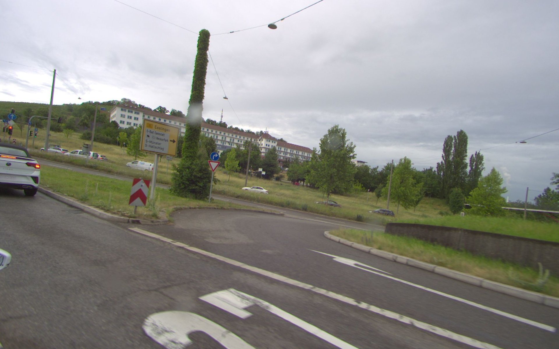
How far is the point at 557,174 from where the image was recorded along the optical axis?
45.1ft

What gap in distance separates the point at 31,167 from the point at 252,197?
2560 centimetres

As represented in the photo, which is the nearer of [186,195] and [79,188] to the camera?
[79,188]

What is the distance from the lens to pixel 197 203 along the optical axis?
55.9 ft

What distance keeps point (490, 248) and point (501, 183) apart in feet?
215

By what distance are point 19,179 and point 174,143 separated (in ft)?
24.6

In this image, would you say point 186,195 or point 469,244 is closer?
point 469,244

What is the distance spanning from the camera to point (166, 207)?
40.5 ft

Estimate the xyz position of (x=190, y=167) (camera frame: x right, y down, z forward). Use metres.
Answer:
(-6.27, -1.00, 19.89)

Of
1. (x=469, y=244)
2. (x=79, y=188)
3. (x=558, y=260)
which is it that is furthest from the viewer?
(x=79, y=188)

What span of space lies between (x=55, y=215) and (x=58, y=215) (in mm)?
58

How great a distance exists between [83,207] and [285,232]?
6617 millimetres

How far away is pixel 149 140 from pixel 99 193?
3.39 m

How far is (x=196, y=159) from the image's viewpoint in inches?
827

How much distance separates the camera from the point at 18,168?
8.38 metres

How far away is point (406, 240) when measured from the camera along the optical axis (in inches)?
398

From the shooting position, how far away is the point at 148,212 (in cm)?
907

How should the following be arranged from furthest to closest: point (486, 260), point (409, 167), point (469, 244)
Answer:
1. point (409, 167)
2. point (469, 244)
3. point (486, 260)

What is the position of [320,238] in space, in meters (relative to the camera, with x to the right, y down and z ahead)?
(1.60, 2.15, 11.43)

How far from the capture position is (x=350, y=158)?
36.1 m

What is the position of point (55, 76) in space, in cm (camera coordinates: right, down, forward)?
(-3272, -1481, 4178)

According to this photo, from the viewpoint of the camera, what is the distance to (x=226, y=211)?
18140 millimetres

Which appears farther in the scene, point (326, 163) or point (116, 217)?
point (326, 163)
